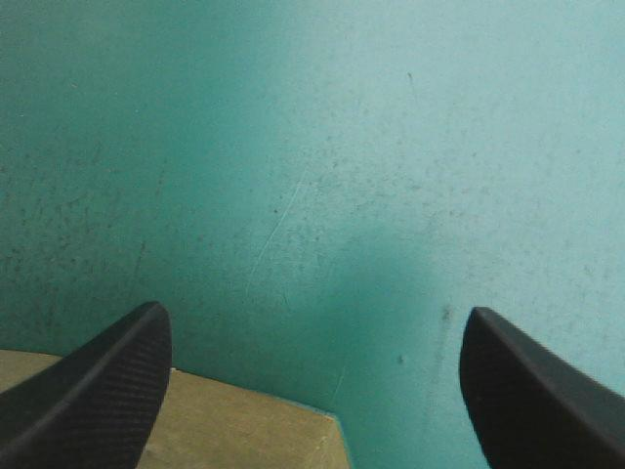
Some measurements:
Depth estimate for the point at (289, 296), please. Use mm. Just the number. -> 299
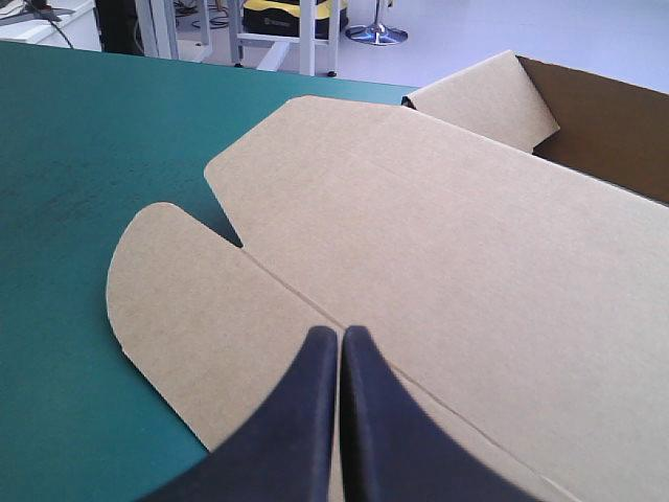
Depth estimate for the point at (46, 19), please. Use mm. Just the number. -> 1203
